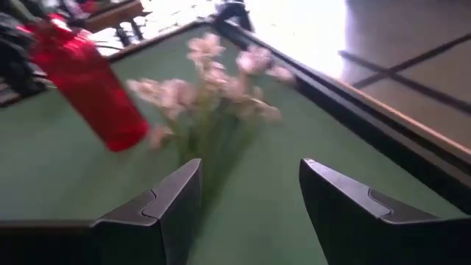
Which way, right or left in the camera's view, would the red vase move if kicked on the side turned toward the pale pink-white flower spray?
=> left
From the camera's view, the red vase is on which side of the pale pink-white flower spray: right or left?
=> left
